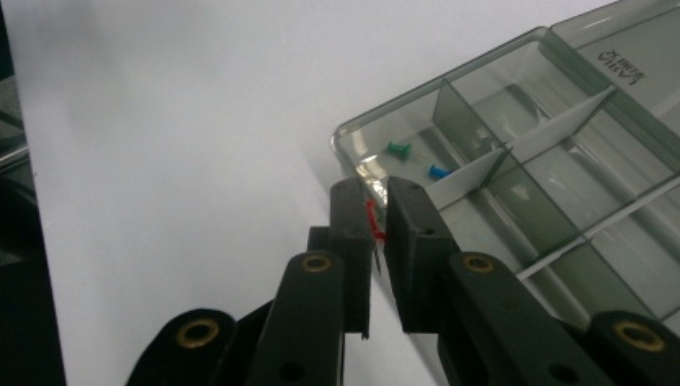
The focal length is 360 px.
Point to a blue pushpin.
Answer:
(438, 170)

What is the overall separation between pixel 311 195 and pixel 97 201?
12.9cm

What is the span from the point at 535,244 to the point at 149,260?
20.1cm

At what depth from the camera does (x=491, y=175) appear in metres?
0.18

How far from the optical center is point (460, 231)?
183mm

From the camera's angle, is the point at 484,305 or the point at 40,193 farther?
the point at 40,193

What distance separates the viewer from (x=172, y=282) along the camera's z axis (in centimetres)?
18.7

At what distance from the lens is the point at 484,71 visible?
0.19 metres

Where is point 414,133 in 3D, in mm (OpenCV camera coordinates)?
(44, -35, 209)

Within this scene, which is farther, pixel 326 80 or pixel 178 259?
pixel 326 80

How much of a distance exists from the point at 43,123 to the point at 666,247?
0.37 m

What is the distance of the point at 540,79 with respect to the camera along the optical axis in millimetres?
218

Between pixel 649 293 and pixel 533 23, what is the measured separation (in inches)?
6.99

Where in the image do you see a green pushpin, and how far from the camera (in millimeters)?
(396,149), 200 millimeters

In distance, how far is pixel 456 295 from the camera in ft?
0.22

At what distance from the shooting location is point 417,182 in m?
0.20

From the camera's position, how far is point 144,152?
0.726 ft

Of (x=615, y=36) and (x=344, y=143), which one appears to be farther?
(x=615, y=36)

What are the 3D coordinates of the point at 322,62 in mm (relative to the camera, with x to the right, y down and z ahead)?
(-11, -87, 238)
